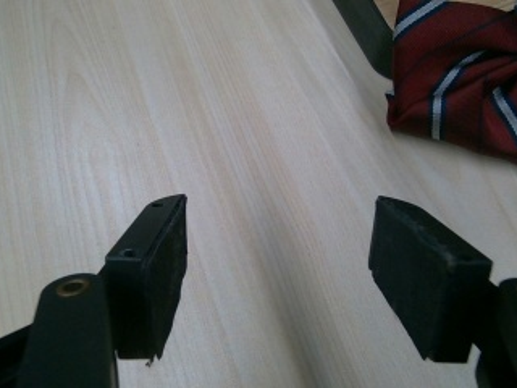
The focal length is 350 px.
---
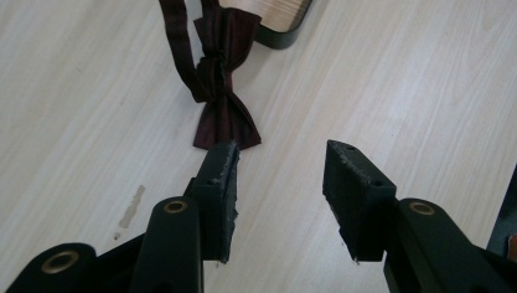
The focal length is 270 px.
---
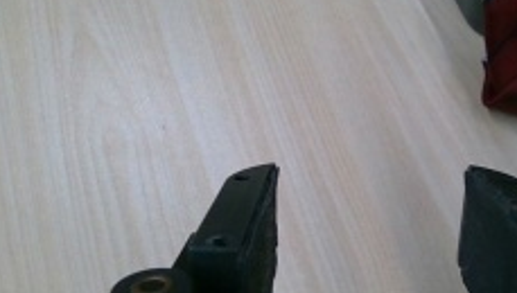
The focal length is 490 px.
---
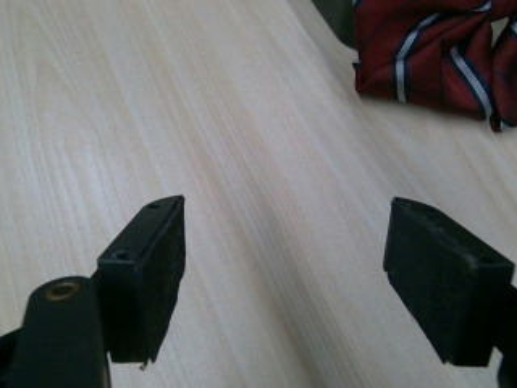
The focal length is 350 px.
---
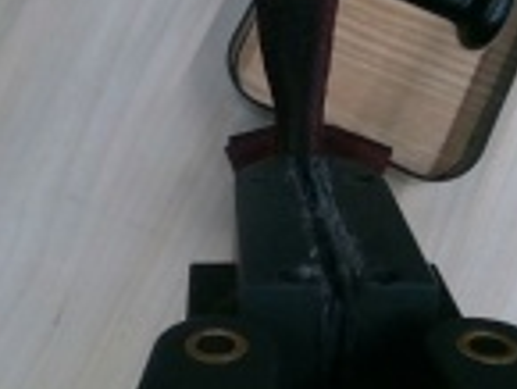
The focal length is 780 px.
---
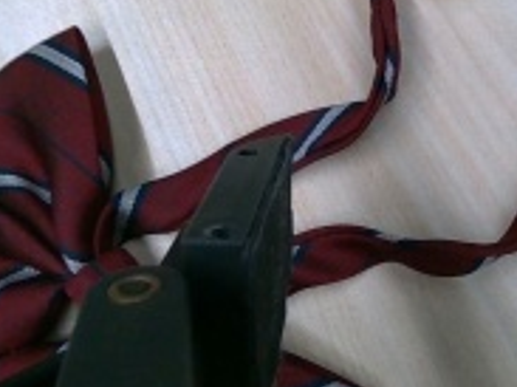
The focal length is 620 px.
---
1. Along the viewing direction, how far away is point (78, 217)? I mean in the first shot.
Maybe 18.1 cm.
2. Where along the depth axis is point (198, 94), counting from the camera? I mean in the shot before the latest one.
Roughly 30.7 cm.
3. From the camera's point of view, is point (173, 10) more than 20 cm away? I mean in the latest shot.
No.
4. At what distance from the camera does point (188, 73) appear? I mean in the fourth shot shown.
19.9 cm or so.
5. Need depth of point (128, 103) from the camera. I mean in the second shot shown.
Roughly 24.3 cm from the viewpoint.
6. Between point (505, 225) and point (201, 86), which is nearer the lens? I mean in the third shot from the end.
Point (505, 225) is nearer the lens.
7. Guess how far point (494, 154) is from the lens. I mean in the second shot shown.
Close to 24.0 cm.
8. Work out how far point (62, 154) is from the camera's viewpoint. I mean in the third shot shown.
22.7 cm.
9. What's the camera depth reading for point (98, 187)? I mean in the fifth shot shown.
30.6 cm.
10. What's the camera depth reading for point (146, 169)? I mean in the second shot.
23.5 cm.
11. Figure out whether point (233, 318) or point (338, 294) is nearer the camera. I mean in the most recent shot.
Should be point (233, 318).
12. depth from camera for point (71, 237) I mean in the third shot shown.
I'd say 21.5 cm.
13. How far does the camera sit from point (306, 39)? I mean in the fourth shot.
Approximately 20.2 cm.
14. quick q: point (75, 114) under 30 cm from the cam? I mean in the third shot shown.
Yes.
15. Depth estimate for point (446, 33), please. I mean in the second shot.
Point (446, 33) sits about 25.5 cm away.
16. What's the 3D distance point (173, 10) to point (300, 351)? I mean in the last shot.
9.6 cm or so.
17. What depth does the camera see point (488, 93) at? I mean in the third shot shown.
I'd say 18.2 cm.
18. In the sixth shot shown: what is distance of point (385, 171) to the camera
Maybe 15.4 cm.
